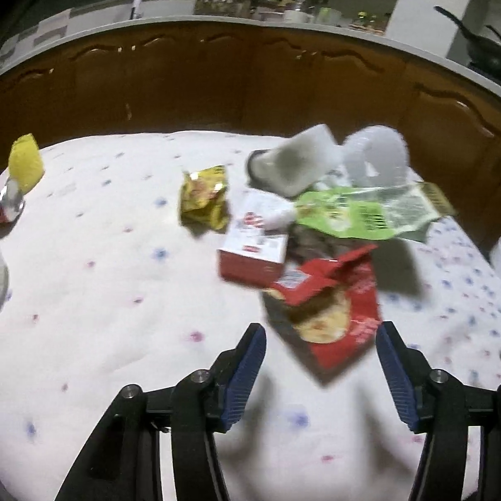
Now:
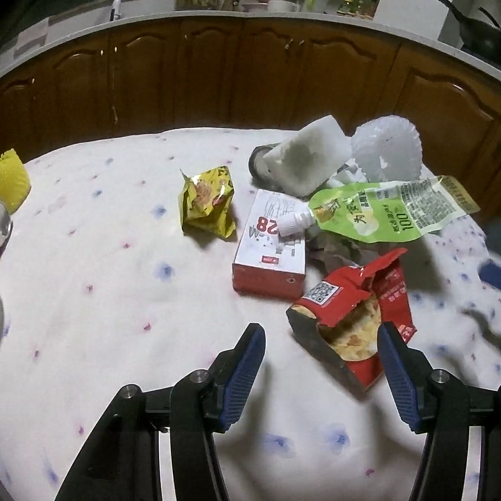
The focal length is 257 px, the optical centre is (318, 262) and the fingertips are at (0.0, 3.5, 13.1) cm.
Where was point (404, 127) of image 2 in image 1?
[390, 136]
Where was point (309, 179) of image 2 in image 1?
[297, 181]
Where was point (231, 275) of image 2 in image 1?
[216, 260]
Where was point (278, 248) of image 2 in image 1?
[260, 240]
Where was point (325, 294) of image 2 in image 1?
[295, 279]
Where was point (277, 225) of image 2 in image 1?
[263, 220]
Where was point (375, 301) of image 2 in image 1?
[344, 292]
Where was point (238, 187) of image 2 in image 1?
[234, 186]
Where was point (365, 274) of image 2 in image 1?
[332, 264]
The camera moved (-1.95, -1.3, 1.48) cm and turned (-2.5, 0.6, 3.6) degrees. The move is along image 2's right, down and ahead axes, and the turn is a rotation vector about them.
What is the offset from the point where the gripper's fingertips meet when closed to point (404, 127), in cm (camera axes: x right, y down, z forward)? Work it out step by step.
Match in image 1: (390, 136)
Lens distortion: too large to triangulate
Depth by eye ≈ 20.7 cm
Right of the camera ≈ 8.0 cm
Down from the camera ≈ -12.7 cm
From the fingertips = (right, down, depth) − fingertips = (8.0, -12.7, 20.7) − (0.0, 3.5, 13.1) = (8.0, -16.2, 7.6) cm
Is that point where the fingertips would close? no
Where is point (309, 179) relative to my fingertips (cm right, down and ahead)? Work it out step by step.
Match in image 1: (297, 181)
Lens distortion: small
Corrected for the turn = (297, 181) rotated by (2.5, -0.6, -3.6) degrees = (288, 170)
Disparity in x = 288 − 309 = -21 px
Pixels from centre = 288 − 318 = -30 px
Depth = (focal length × move right − pixels from centre × move ahead) / disparity = (257 × (-1.95) − (-30) × 1.48) / (-21) = (-501.15 − (-44.4)) / (-21) = -456.75 / (-21) = 21.8 cm
Right of the camera ≈ -0.8 cm
Down from the camera ≈ -7.3 cm
From the fingertips = (right, down, depth) − fingertips = (-0.8, -7.3, 21.8) − (0.0, 3.5, 13.1) = (-0.8, -10.8, 8.7) cm
Is that point where the fingertips would close? no
